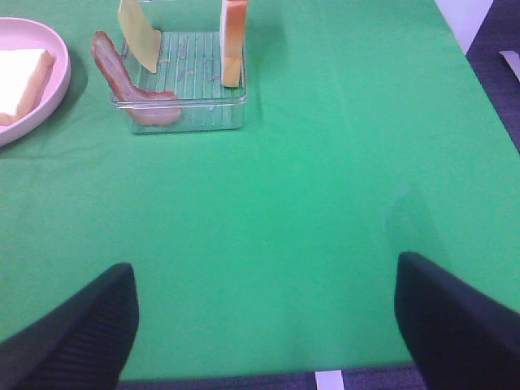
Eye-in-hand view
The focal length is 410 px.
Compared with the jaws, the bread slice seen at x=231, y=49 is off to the left.
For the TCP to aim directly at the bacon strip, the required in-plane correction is 0.138 metres to the left and 0.039 metres up.
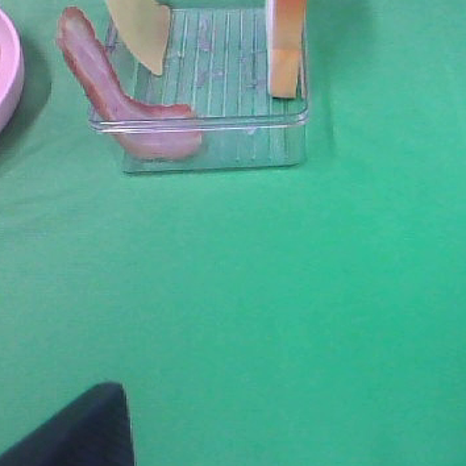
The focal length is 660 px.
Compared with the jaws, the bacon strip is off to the left.
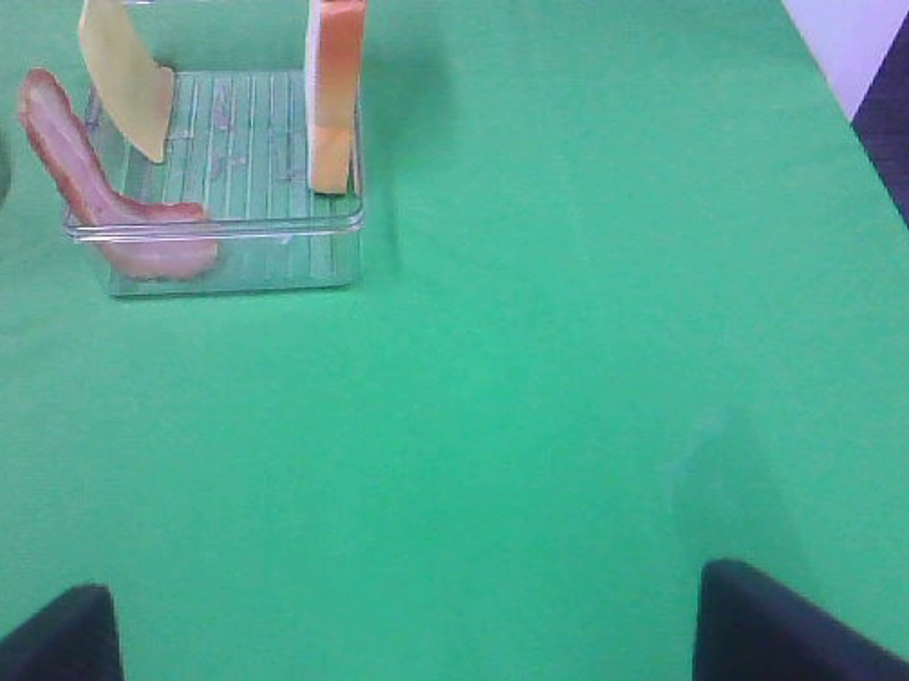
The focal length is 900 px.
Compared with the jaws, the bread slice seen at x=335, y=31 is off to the left.
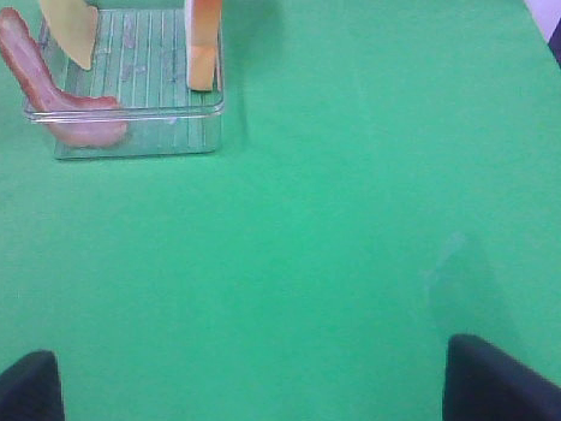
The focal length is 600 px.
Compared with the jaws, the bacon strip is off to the left.
